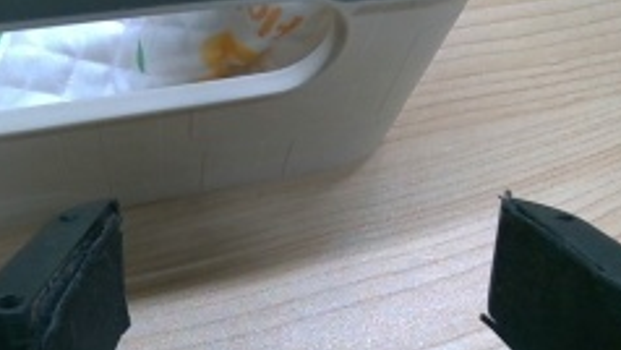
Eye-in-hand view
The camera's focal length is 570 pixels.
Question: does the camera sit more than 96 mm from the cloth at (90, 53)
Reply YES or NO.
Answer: YES.

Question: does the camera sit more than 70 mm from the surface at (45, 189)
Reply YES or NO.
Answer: YES.

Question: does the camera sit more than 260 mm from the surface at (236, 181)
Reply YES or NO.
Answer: NO.

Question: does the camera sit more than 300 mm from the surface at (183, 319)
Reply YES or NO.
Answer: NO.

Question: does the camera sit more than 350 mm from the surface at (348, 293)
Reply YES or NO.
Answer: NO.

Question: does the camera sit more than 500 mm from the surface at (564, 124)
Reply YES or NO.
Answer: NO.

